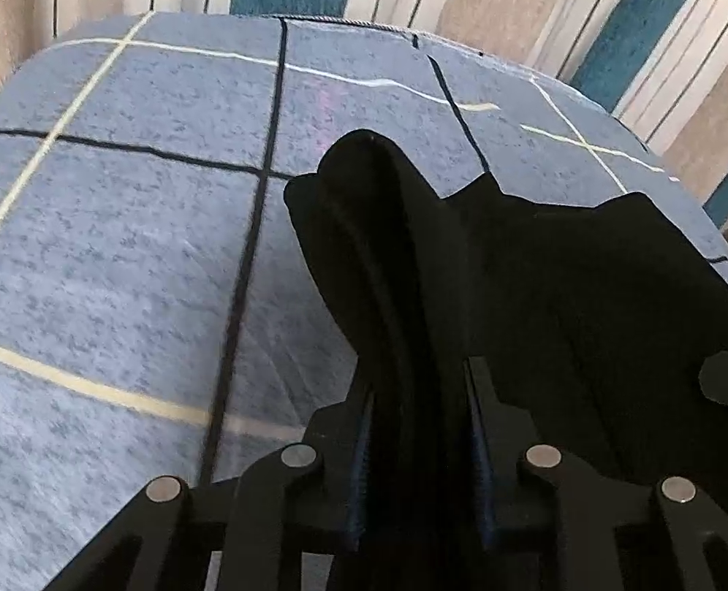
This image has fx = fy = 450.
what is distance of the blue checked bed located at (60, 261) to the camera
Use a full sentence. The picture puts the blue checked bed located at (60, 261) at a depth of 191 millimeters.
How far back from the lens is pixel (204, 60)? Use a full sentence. In camera coordinates, pixel (204, 60) has a depth of 328 millimeters.
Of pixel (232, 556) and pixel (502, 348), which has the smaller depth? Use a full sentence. Weighing pixel (232, 556) against pixel (502, 348) for camera distance, the nearer is pixel (232, 556).
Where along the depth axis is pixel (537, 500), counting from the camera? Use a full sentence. In this image, the depth of pixel (537, 500) is roughly 68 millimeters.
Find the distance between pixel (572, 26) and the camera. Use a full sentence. The range from the camera to pixel (572, 26) is 493 millimeters.
